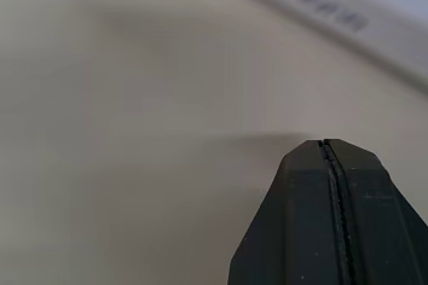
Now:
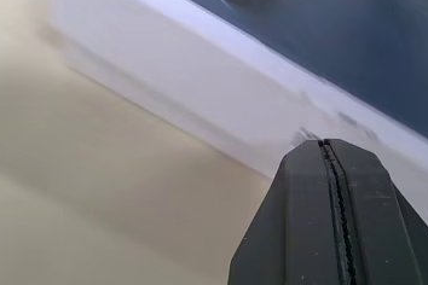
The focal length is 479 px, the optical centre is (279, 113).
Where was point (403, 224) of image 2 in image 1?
on the gripper
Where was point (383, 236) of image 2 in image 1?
on the gripper
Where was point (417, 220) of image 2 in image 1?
on the gripper
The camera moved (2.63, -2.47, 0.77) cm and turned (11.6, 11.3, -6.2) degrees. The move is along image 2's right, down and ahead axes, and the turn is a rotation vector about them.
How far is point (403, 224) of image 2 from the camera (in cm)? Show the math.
In image 1: it moves with the camera, so can't triangulate
Depth ≈ 6.7 cm
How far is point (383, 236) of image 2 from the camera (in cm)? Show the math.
In image 1: it moves with the camera, so can't triangulate
Depth ≈ 6.5 cm
